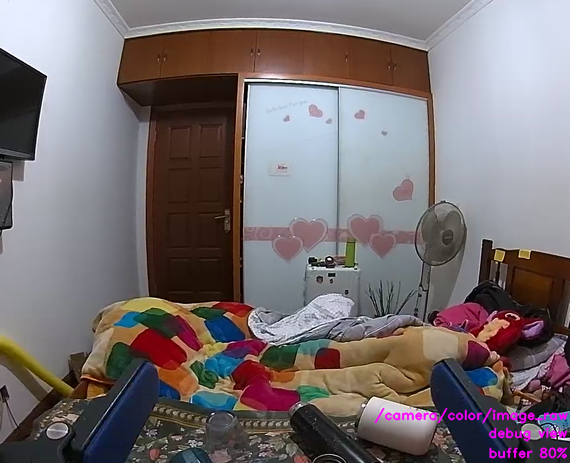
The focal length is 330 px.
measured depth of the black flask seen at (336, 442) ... 0.42 m.
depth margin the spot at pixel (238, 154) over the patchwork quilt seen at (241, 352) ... 1.27 m.
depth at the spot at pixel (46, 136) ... 1.35 m.
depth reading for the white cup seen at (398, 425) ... 0.44 m.
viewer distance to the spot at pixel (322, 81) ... 2.30 m.
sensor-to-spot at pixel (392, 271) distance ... 2.42 m.
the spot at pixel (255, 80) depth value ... 2.28 m.
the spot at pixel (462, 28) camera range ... 1.76 m.
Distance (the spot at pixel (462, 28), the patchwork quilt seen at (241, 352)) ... 2.48 m.
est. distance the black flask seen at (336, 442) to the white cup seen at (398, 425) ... 0.11 m.
